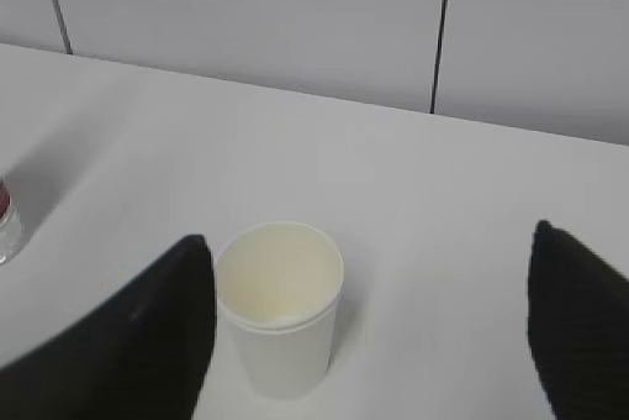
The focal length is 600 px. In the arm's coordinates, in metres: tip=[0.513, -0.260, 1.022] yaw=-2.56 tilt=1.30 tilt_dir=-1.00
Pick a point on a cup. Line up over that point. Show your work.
Cup: pixel (279, 305)
Where the gripper would land: below the image
Error right in the image: about -0.049 m
Error up in the image: about 0.167 m
Image right, in the arm's axes = (cos(yaw), sin(yaw)) = (cos(-2.56), sin(-2.56)) = (-0.836, -0.549)
Image up, in the arm's axes = (-sin(yaw), cos(yaw)) = (0.549, -0.836)
Move = error right * image right + error up * image up = -0.049 * (-0.836, -0.549) + 0.167 * (0.549, -0.836) = (0.133, -0.113) m
Target = tip + move = (0.513, -0.260) + (0.133, -0.113) = (0.646, -0.373) m
Length of the move = sqrt(0.133^2 + (-0.113)^2) = 0.175 m
Lined up before the move (within 0.02 m)? 0.175 >= 0.02, so no
